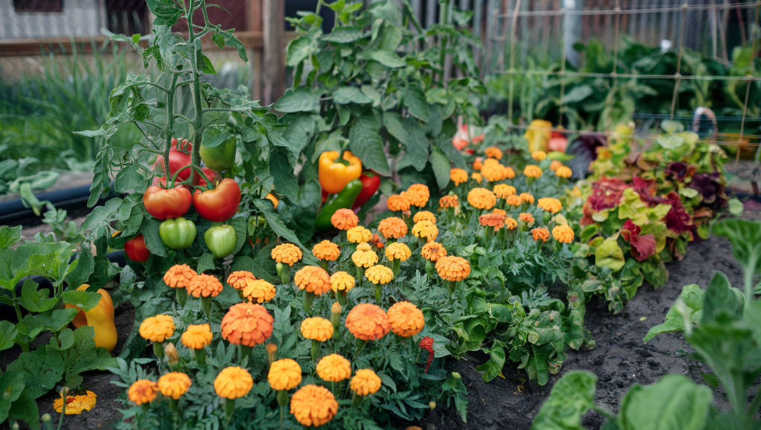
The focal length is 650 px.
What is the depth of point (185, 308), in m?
0.774
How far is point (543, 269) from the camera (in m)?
0.972
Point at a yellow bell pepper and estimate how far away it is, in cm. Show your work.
Location: (98, 319)
Endpoints: (82, 283), (112, 350)
Size in pixels = sqrt((112 - 82)**2 + (350 - 283)**2) = 73 px
True size ~ 9.3 cm
Distance = focal length * true size / size in pixels = 650 * 9.3 / 73 = 82.8 cm
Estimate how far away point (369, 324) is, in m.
0.675
